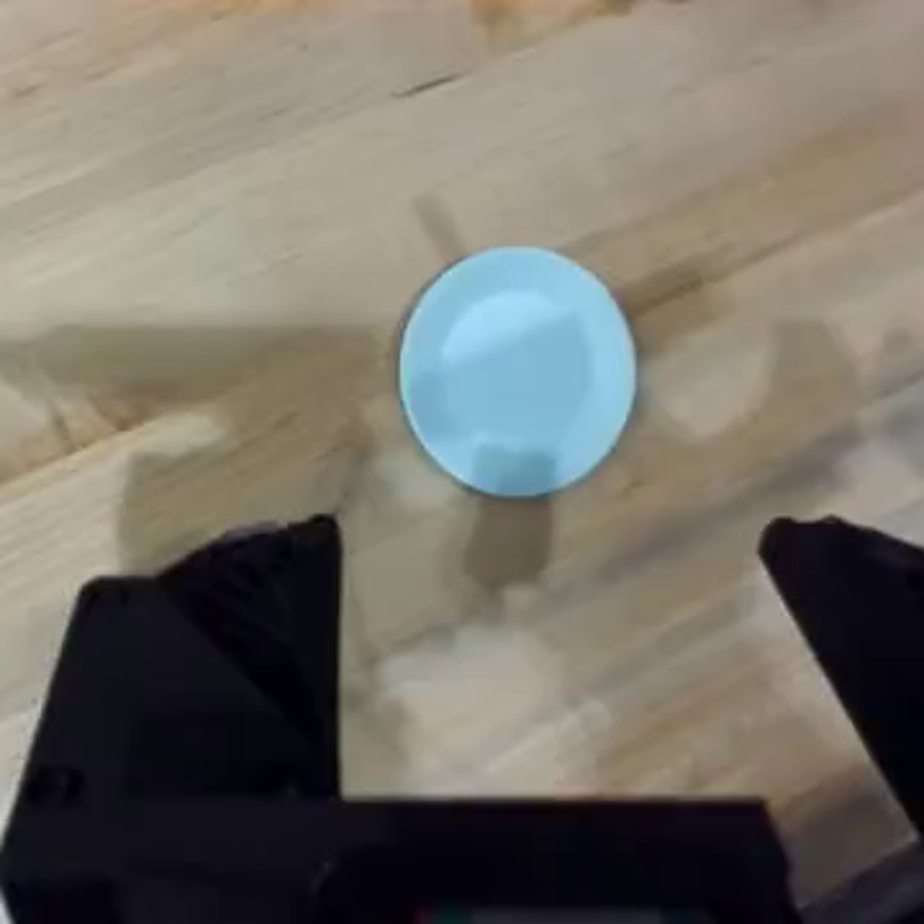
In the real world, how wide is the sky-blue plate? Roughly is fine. 12 centimeters
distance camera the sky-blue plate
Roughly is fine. 43 centimeters
